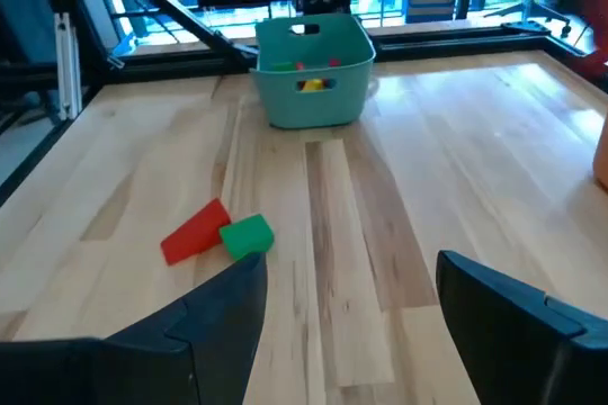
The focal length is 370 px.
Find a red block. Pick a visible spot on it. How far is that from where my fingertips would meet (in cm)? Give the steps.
Where the fingertips would meet: pixel (356, 266), depth ≈ 10.9 cm
Red block: pixel (195, 237), depth ≈ 31.1 cm
Ahead = object depth − fingertip depth = 31.1 − 10.9 = 20.2 cm
Right of the fingertips ≈ -11.7 cm
Down from the fingertips ≈ 1.0 cm
Distance = √(ahead² + right² + down²) = √(20.2² + (-11.7)² + 1.0²) = 23.4 cm
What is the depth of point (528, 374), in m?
0.066
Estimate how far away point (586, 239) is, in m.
0.307
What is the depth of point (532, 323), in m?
0.065
